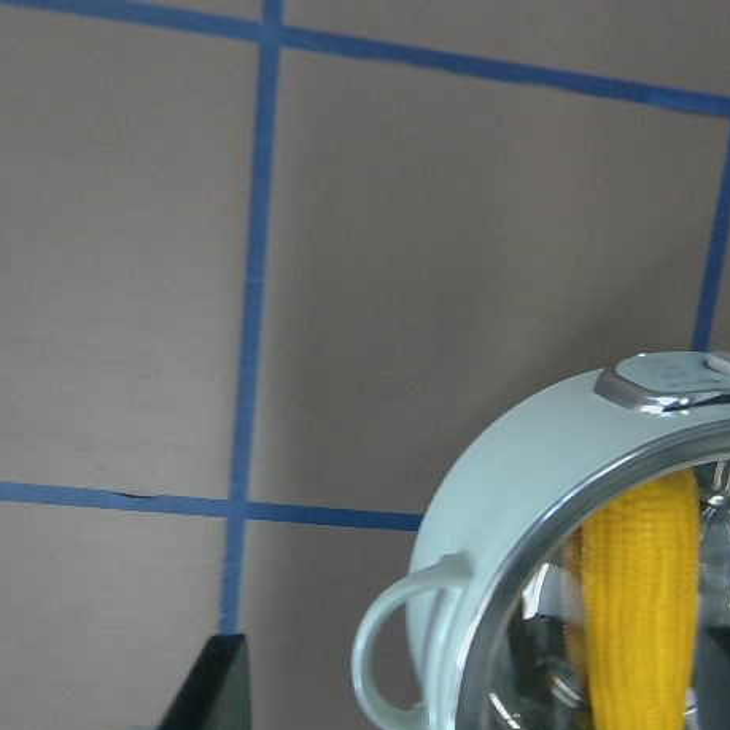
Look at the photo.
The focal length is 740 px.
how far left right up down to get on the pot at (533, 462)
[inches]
You'd go 1.3 inches to the right and 0.6 inches up.
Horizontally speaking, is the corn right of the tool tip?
Yep
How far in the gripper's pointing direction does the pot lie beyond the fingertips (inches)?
About 4.6 inches, forward only.
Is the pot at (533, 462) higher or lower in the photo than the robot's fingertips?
In the photo, the pot at (533, 462) appears higher than the robot's fingertips.
